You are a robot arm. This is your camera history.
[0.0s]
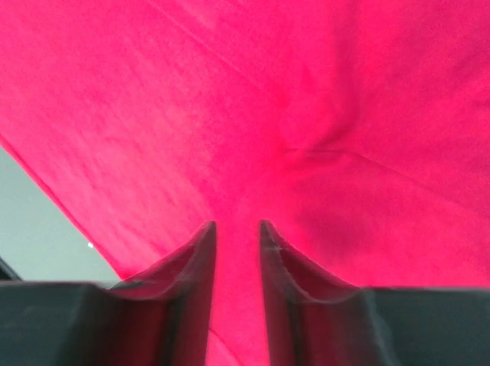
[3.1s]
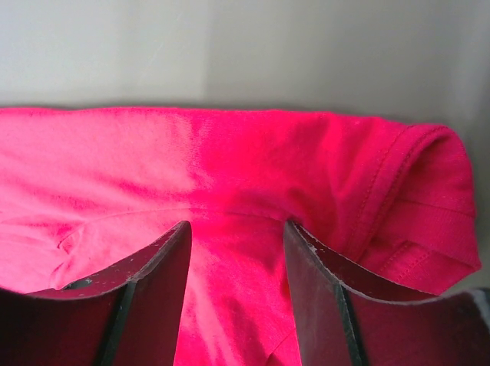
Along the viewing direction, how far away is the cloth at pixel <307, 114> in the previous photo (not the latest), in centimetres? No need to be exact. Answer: approximately 18 centimeters
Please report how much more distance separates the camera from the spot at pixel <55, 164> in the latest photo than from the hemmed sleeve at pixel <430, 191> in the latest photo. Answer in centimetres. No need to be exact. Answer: approximately 7 centimeters
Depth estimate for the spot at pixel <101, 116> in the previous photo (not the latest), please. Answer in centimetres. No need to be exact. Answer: approximately 22 centimeters
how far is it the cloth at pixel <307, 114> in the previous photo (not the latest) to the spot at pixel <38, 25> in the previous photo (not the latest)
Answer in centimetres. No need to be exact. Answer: approximately 20 centimeters
